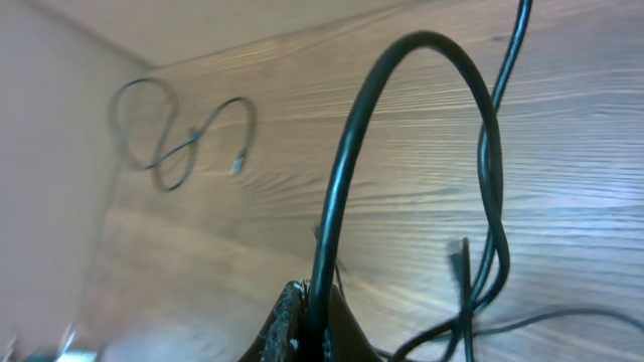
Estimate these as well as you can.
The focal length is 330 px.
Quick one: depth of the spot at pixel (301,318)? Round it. about 7 cm
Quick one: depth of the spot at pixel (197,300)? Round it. about 56 cm
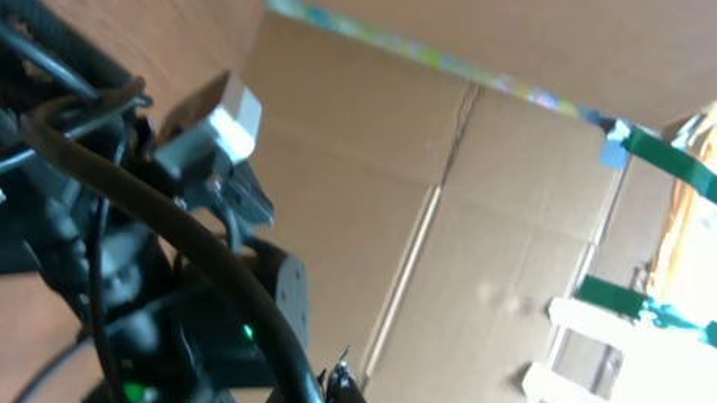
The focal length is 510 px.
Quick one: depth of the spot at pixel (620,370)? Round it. about 98 cm
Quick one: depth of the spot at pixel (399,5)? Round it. about 85 cm
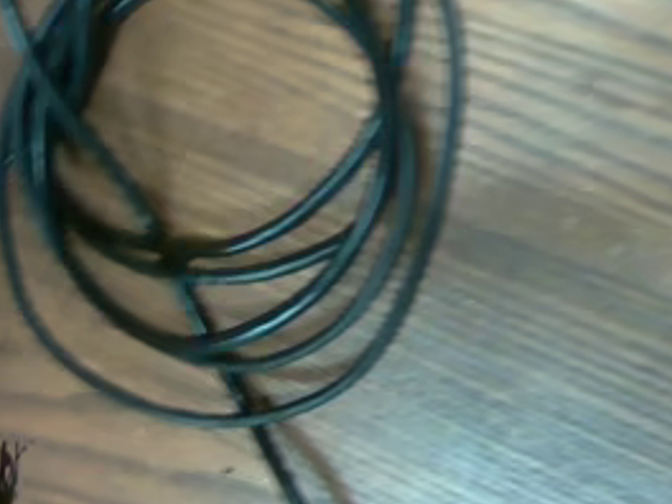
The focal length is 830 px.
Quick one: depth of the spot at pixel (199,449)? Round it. about 26 cm
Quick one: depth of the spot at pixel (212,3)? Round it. about 23 cm
